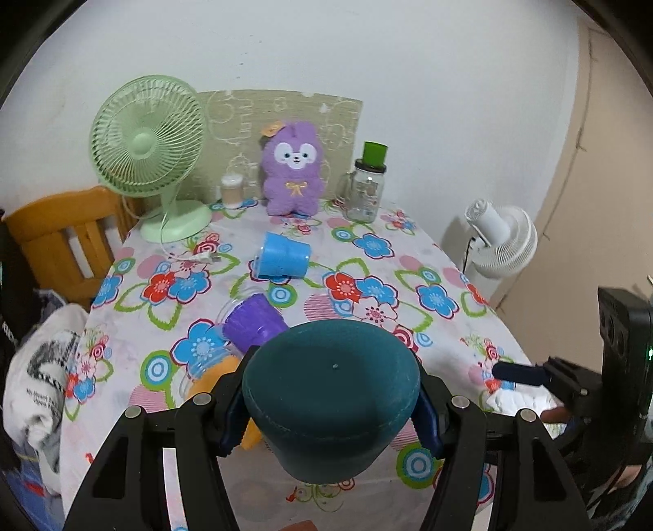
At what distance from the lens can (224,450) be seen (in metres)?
0.060

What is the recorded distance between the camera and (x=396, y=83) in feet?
1.569

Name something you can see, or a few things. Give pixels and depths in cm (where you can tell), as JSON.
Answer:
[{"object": "tabletop", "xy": [433, 262], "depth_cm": 50.0}, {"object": "orange cup", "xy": [212, 378]}, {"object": "purple cup", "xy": [255, 325], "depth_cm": 24.5}, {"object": "blue cup", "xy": [284, 259], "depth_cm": 35.6}, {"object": "dark teal cup", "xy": [332, 392], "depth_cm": 7.5}]

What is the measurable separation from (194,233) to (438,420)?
517mm

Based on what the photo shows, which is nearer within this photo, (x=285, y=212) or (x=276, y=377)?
(x=276, y=377)

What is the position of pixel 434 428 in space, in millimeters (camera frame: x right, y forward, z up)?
(34, 68, -47)

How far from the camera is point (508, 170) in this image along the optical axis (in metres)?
0.766

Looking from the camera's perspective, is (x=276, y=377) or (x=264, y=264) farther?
(x=264, y=264)

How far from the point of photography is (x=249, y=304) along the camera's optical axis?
25.2 centimetres

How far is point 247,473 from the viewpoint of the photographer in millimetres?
180

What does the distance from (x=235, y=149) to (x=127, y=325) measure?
0.448 meters

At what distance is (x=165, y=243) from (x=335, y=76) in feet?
1.749

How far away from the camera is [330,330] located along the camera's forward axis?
0.098 metres

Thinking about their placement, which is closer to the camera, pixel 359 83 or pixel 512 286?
pixel 359 83

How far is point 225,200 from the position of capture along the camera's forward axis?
21.21 inches

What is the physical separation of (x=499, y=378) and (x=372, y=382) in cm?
18.8

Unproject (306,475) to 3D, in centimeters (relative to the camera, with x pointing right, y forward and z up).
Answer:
(-1.1, 10.0, -9.6)

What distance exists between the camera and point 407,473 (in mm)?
196
